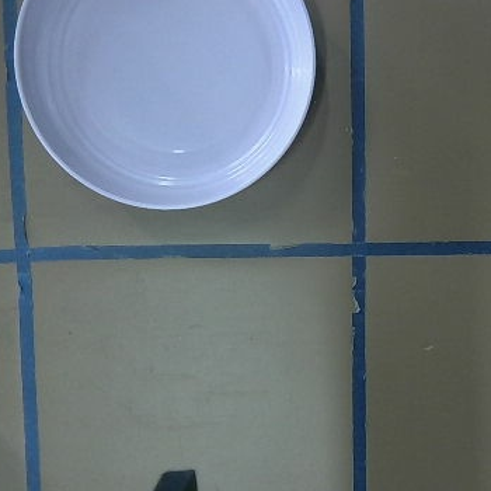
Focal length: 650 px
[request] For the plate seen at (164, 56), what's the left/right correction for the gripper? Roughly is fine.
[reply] left: 5 in
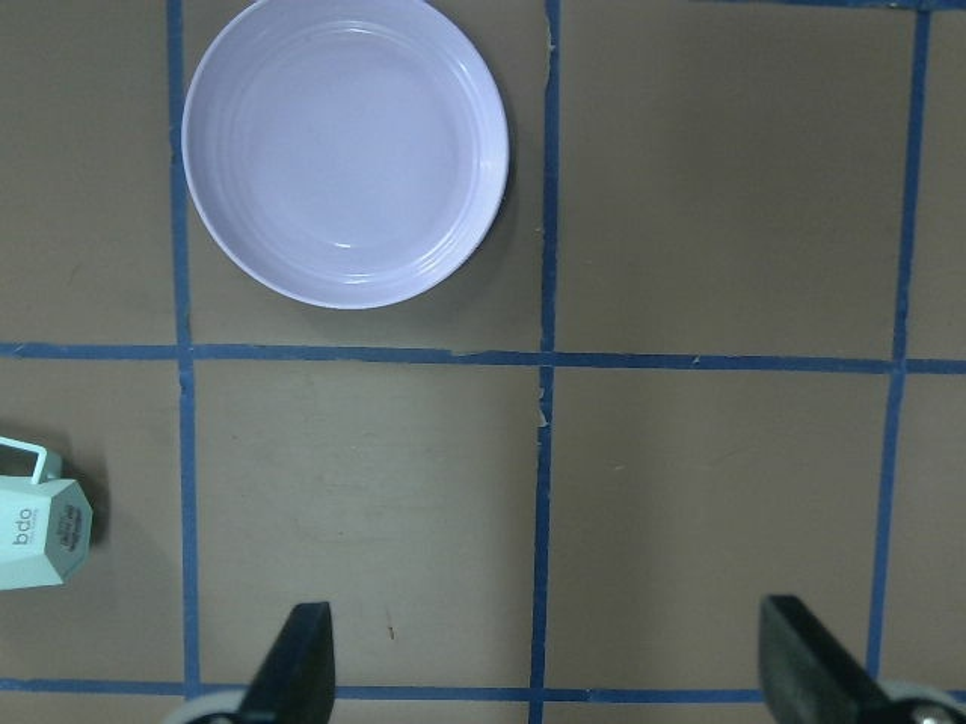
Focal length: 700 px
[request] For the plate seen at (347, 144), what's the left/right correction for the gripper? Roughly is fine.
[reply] left: 4 in
